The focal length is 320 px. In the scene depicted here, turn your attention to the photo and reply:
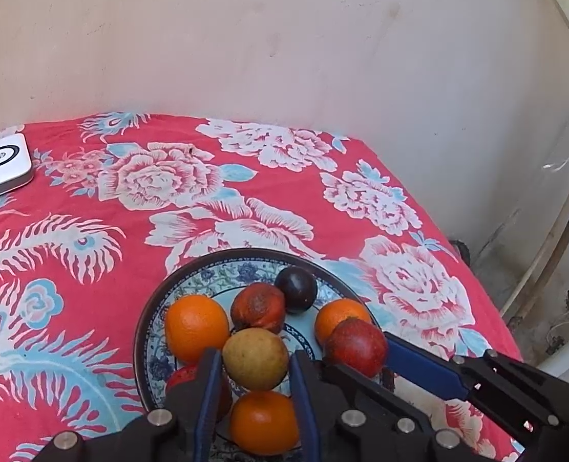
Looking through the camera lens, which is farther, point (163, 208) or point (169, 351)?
point (163, 208)

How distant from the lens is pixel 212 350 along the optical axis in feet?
0.362

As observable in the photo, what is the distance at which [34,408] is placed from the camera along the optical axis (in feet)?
0.327

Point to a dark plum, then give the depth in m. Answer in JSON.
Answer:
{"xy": [296, 287], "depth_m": 0.183}

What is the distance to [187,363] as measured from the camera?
0.137 meters

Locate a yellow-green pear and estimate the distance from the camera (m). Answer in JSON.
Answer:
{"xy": [255, 358], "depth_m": 0.108}

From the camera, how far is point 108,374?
12.9cm

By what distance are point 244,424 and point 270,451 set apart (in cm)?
1.9

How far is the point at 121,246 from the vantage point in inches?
7.66

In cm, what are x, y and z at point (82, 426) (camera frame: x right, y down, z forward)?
(-9.6, 9.2, 10.5)

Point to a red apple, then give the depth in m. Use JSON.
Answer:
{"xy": [356, 344], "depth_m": 0.138}

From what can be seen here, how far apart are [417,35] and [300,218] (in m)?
0.359

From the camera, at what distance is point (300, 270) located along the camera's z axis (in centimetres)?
19.0

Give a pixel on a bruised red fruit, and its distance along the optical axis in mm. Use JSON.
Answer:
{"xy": [257, 308], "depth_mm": 157}

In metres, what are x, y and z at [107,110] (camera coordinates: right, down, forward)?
(-0.205, -0.153, 0.315)

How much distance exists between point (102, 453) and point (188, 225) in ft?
0.618

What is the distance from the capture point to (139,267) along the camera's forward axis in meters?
0.187

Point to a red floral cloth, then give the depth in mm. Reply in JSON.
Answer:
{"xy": [62, 245], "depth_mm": 177}

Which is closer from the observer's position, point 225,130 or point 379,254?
point 379,254

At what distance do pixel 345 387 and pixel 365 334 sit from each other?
1.15 inches

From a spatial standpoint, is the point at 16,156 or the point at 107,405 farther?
the point at 16,156

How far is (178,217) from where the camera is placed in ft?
0.752

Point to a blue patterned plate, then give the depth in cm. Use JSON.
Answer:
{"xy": [151, 337], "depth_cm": 14.5}
